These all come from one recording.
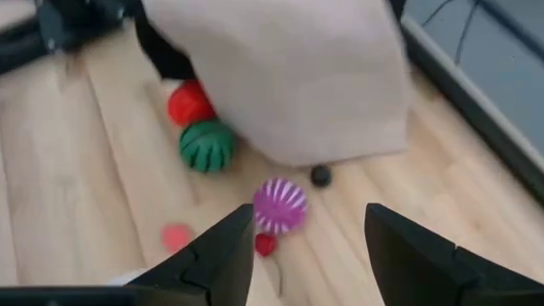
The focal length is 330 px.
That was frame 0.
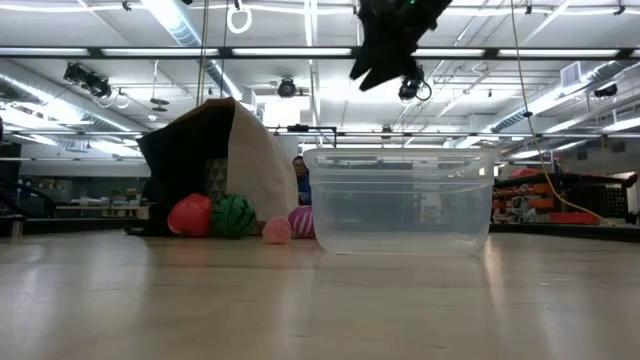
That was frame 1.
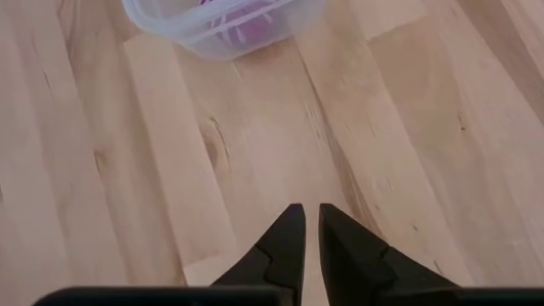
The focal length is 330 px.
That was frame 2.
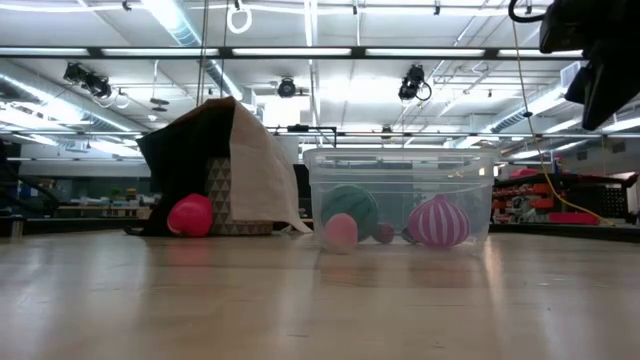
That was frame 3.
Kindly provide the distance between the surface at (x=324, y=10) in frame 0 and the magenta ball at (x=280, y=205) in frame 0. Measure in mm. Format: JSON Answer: {"estimate_mm": 177}
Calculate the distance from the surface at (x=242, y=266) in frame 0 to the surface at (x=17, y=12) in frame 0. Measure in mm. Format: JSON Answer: {"estimate_mm": 674}
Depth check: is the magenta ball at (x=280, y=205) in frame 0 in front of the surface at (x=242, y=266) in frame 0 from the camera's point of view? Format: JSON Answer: {"estimate": false}
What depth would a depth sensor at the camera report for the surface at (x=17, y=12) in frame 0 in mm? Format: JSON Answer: {"estimate_mm": 559}
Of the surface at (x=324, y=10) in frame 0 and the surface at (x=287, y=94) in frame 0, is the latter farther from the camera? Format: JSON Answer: {"estimate": true}
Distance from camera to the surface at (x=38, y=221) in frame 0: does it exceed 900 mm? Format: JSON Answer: {"estimate": false}
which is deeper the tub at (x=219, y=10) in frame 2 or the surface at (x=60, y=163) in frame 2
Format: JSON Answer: {"estimate": "surface at (x=60, y=163) in frame 2"}
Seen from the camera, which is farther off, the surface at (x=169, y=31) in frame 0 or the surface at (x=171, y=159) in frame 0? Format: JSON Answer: {"estimate": "surface at (x=171, y=159) in frame 0"}
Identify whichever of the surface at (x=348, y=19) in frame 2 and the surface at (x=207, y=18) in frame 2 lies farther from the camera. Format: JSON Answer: {"estimate": "surface at (x=348, y=19) in frame 2"}
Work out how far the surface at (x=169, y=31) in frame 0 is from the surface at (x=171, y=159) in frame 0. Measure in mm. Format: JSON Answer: {"estimate_mm": 199}
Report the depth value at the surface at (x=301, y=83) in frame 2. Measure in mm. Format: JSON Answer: {"estimate_mm": 247}
